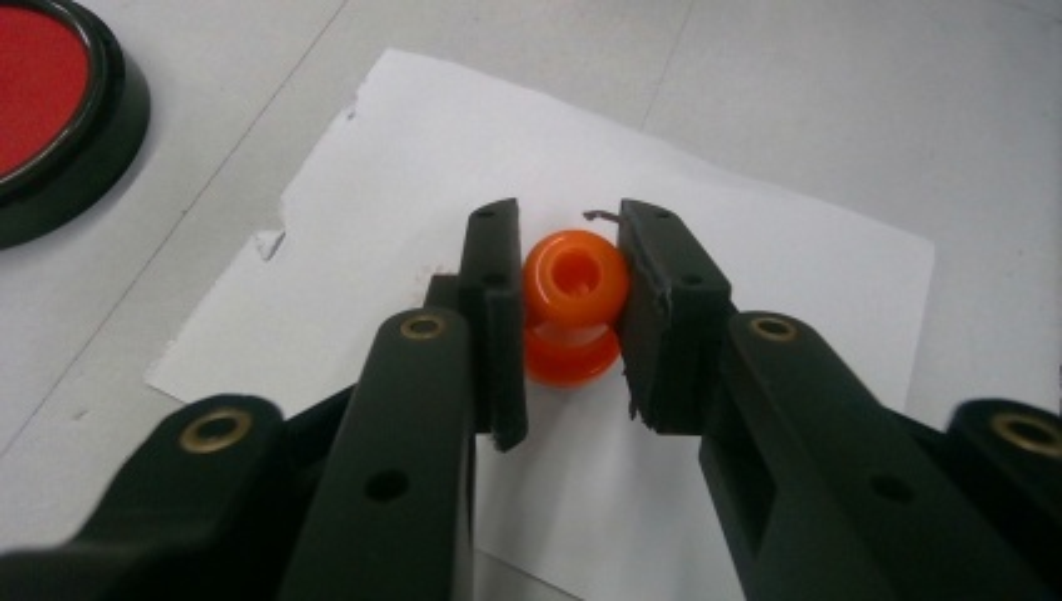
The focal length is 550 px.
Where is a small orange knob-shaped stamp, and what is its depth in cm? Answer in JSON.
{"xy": [577, 281], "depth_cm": 10.5}
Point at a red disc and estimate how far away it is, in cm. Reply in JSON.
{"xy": [41, 48], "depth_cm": 12.7}
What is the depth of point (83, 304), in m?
0.118
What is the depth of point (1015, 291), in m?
0.130
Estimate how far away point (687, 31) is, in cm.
15.6
